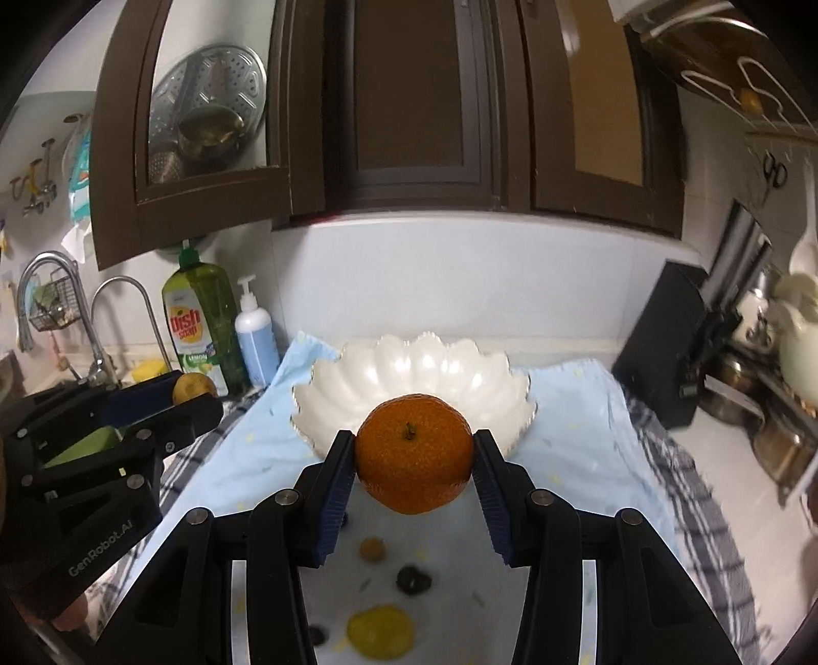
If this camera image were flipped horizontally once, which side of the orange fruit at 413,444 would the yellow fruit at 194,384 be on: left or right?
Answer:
right
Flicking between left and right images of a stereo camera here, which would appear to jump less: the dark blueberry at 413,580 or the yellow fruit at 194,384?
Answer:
the dark blueberry
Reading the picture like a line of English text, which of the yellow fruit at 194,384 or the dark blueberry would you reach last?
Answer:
the dark blueberry
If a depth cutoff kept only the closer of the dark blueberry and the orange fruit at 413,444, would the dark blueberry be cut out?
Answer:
yes
